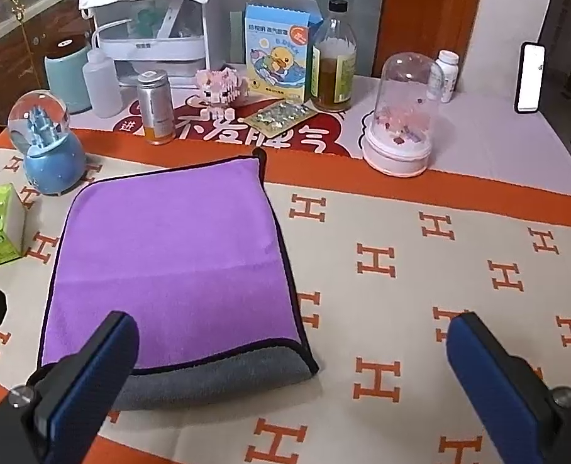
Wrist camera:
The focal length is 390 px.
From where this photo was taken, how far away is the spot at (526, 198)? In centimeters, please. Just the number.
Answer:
53.2
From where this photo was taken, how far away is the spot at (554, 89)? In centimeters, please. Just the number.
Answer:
245.9
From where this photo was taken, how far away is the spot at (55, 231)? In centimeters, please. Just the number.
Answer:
46.9
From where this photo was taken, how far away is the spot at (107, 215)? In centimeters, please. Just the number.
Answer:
48.5
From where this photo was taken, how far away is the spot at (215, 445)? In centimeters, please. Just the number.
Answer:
31.3
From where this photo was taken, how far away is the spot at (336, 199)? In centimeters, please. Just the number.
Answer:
52.1
